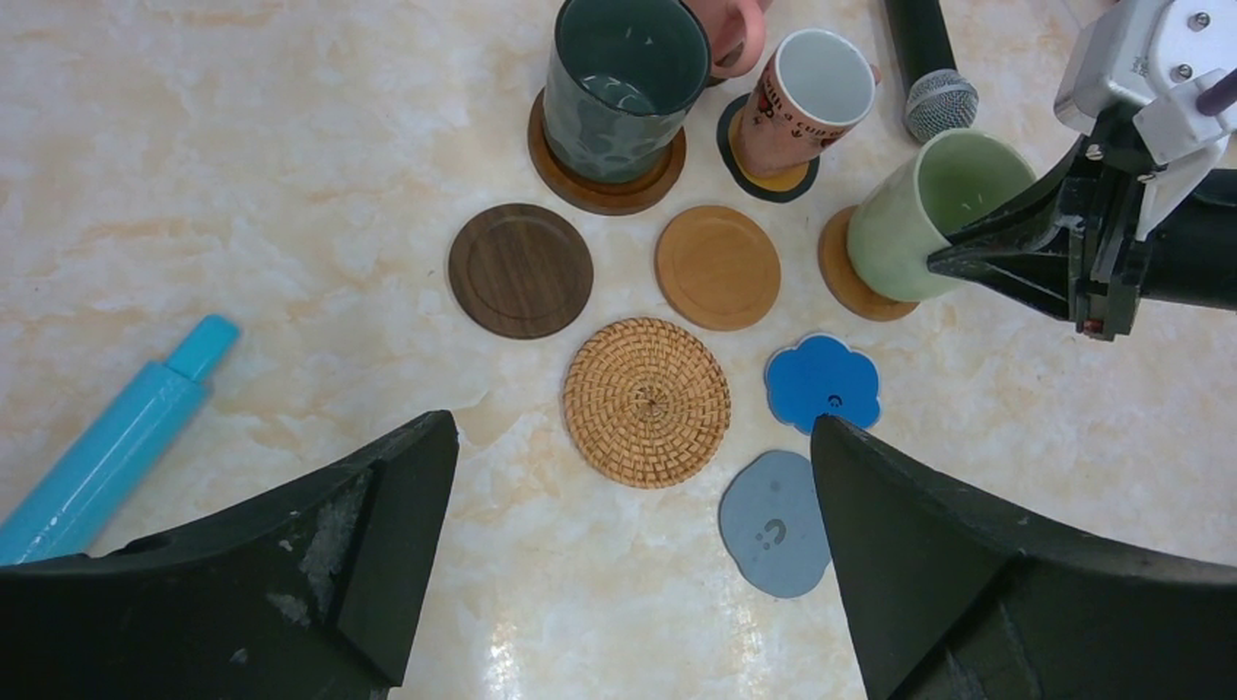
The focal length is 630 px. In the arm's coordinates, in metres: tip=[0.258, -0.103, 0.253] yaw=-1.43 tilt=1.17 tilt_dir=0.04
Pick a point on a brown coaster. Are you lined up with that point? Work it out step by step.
Brown coaster: at (646, 394)
Going straight down, the gripper lands at: (532, 496)
Gap right in the image ~ 0.068 m
Gap up in the image ~ 0.063 m
Image right, in the arm's axes = (cos(yaw), sin(yaw)) = (cos(-1.43), sin(-1.43)) = (0.140, -0.990)
Image up, in the arm's axes = (-sin(yaw), cos(yaw)) = (0.990, 0.140)
Move = gap right * image right + gap up * image up = 0.068 * (0.140, -0.990) + 0.063 * (0.990, 0.140) = (0.072, -0.059) m
Target = tip + move = (0.258, -0.103) + (0.072, -0.059) = (0.330, -0.162) m
Length of the move = sqrt(0.072**2 + (-0.059)**2) = 0.093 m
Lined up (within 0.02 m)? 0.093 >= 0.02, so no
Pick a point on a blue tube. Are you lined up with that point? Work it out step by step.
Blue tube: at (53, 525)
Going straight down, the gripper lands at: (532, 496)
Gap right in the image ~ -0.220 m
Gap up in the image ~ -0.020 m
Image right, in the arm's axes = (cos(yaw), sin(yaw)) = (cos(-1.43), sin(-1.43)) = (0.140, -0.990)
Image up, in the arm's axes = (-sin(yaw), cos(yaw)) = (0.990, 0.140)
Move = gap right * image right + gap up * image up = -0.220 * (0.140, -0.990) + (-0.020) * (0.990, 0.140) = (-0.051, 0.215) m
Target = tip + move = (0.258, -0.103) + (-0.051, 0.215) = (0.207, 0.112) m
Length of the move = sqrt((-0.051)**2 + 0.215**2) = 0.221 m
Lined up (within 0.02 m)? 0.221 >= 0.02, so no
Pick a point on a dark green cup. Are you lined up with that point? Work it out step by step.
Dark green cup: at (629, 61)
Going straight down, the gripper lands at: (532, 496)
Gap right in the image ~ 0.043 m
Gap up in the image ~ 0.270 m
Image right, in the arm's axes = (cos(yaw), sin(yaw)) = (cos(-1.43), sin(-1.43)) = (0.140, -0.990)
Image up, in the arm's axes = (-sin(yaw), cos(yaw)) = (0.990, 0.140)
Move = gap right * image right + gap up * image up = 0.043 * (0.140, -0.990) + 0.270 * (0.990, 0.140) = (0.273, -0.005) m
Target = tip + move = (0.258, -0.103) + (0.273, -0.005) = (0.531, -0.108) m
Length of the move = sqrt(0.273**2 + (-0.005)**2) = 0.273 m
Lined up (within 0.02 m)? 0.273 >= 0.02, so no
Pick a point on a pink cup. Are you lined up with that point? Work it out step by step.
Pink cup: at (744, 28)
Going straight down, the gripper lands at: (532, 496)
Gap right in the image ~ 0.104 m
Gap up in the image ~ 0.269 m
Image right, in the arm's axes = (cos(yaw), sin(yaw)) = (cos(-1.43), sin(-1.43)) = (0.140, -0.990)
Image up, in the arm's axes = (-sin(yaw), cos(yaw)) = (0.990, 0.140)
Move = gap right * image right + gap up * image up = 0.104 * (0.140, -0.990) + 0.269 * (0.990, 0.140) = (0.281, -0.065) m
Target = tip + move = (0.258, -0.103) + (0.281, -0.065) = (0.539, -0.168) m
Length of the move = sqrt(0.281**2 + (-0.065)**2) = 0.288 m
Lined up (within 0.02 m)? 0.288 >= 0.02, so no
